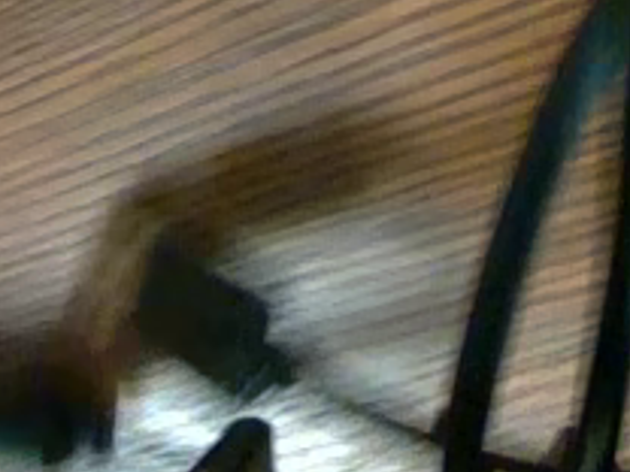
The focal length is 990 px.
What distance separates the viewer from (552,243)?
0.106m

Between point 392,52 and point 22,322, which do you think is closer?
point 392,52

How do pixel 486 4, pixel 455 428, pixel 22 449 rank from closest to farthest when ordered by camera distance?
1. pixel 486 4
2. pixel 455 428
3. pixel 22 449

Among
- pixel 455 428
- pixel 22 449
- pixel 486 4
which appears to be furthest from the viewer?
pixel 22 449

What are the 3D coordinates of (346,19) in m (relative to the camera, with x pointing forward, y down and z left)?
(0.104, -0.023, -0.004)

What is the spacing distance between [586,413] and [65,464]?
0.074m

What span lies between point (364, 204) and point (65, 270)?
1.68 inches

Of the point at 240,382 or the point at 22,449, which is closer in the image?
the point at 240,382

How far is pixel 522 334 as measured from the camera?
11.2cm

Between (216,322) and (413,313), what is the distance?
2.5 cm

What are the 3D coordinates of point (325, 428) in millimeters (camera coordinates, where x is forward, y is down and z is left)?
(127, 24, -2)

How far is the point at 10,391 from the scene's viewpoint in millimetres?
143

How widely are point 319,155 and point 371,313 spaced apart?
2.0 cm

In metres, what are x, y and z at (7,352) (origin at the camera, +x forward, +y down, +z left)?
(0.141, 0.015, 0.041)

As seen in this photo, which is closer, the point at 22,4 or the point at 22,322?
the point at 22,4

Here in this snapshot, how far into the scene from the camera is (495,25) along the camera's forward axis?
98mm

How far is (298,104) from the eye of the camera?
110mm

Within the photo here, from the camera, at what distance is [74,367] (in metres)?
0.138

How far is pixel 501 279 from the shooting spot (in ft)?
0.361

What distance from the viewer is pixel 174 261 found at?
0.409 ft

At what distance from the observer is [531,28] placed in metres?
0.097

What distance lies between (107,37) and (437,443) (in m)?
0.062

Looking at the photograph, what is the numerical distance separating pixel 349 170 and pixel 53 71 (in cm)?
3.8
